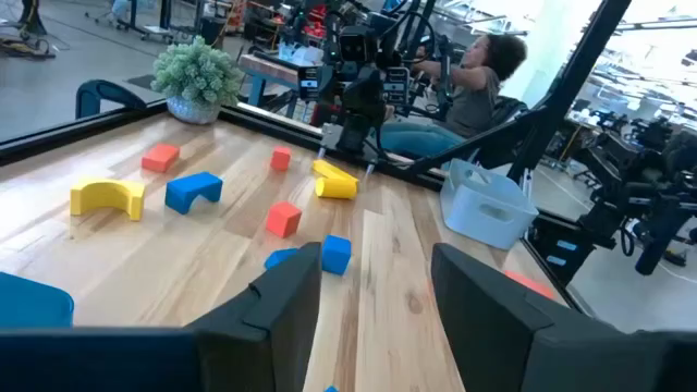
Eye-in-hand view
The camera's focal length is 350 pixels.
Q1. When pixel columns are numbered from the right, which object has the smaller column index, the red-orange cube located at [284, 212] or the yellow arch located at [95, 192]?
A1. the red-orange cube

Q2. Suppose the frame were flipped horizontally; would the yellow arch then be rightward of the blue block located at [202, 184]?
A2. yes

